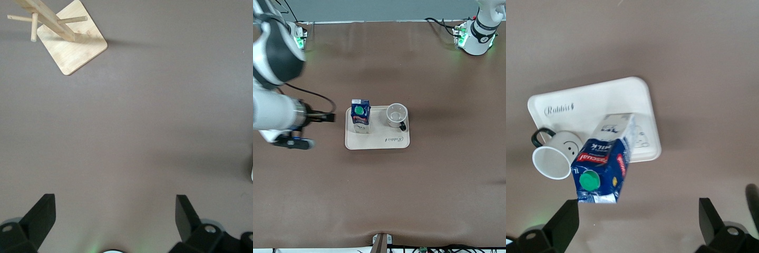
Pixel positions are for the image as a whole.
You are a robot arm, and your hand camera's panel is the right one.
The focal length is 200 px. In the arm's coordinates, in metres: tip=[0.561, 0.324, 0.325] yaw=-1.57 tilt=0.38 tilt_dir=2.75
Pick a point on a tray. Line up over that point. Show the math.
Tray: pixel (614, 97)
Where the gripper would land: (667, 88)
Gap right in the image ≈ -0.124 m
Gap up in the image ≈ -0.025 m
Image right, in the arm's axes = (cos(yaw), sin(yaw)) = (cos(-1.57), sin(-1.57)) = (0.001, -1.000)
Image up, in the arm's axes = (-sin(yaw), cos(yaw)) = (1.000, 0.001)
Move = gap right × image right + gap up × image up = -0.124 × (0.001, -1.000) + (-0.025) × (1.000, 0.001) = (-0.025, 0.124) m
Goal = tip + move = (0.561, 0.324) + (-0.025, 0.124) = (0.536, 0.448) m
Length of the move = √((-0.025)² + 0.124²) = 0.126 m
Already lined up (within 0.02 m)? 0.126 ≥ 0.02, so no
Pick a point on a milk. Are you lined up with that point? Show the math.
Milk: pixel (606, 163)
Where the gripper would land: (667, 88)
Gap right in the image ≈ -0.081 m
Gap up in the image ≈ -0.068 m
Image right, in the arm's axes = (cos(yaw), sin(yaw)) = (cos(-1.57), sin(-1.57)) = (0.001, -1.000)
Image up, in the arm's axes = (-sin(yaw), cos(yaw)) = (1.000, 0.001)
Move = gap right × image right + gap up × image up = -0.081 × (0.001, -1.000) + (-0.068) × (1.000, 0.001) = (-0.068, 0.081) m
Goal = tip + move = (0.561, 0.324) + (-0.068, 0.081) = (0.493, 0.405) m
Length of the move = √((-0.068)² + 0.081²) = 0.106 m
Lined up (within 0.02 m)? 0.106 ≥ 0.02, so no
